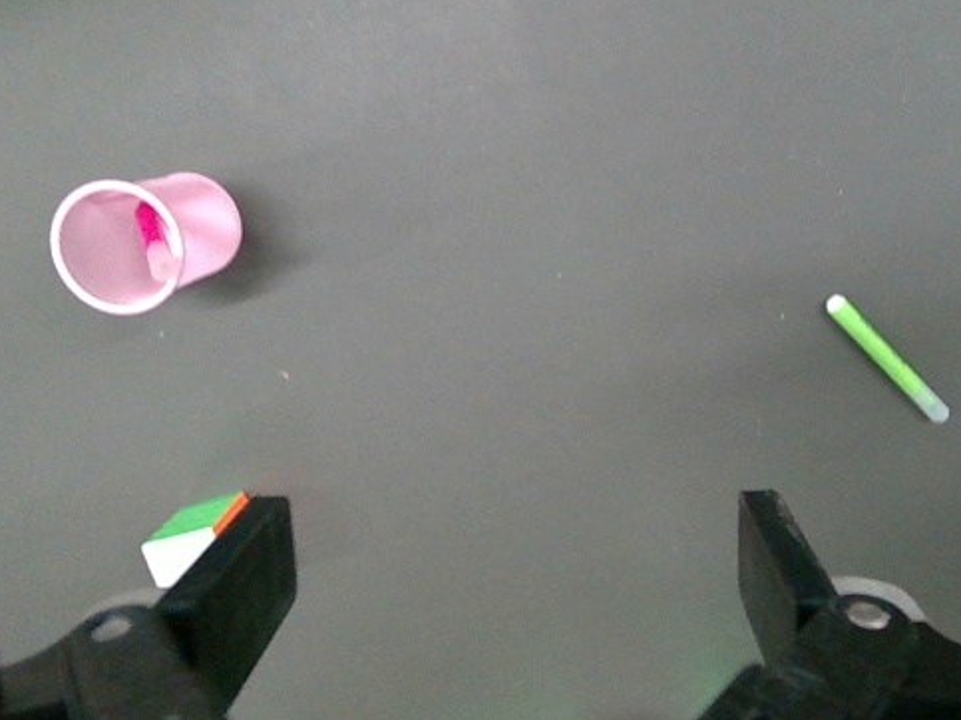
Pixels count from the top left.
Determine the physical width of the pink cup located at (94, 239).
Options: 2 cm | 8 cm | 1 cm | 4 cm

8 cm

What distance is the pink marker located at (166, 265) from the camera at?
Options: 56 cm | 95 cm

56 cm

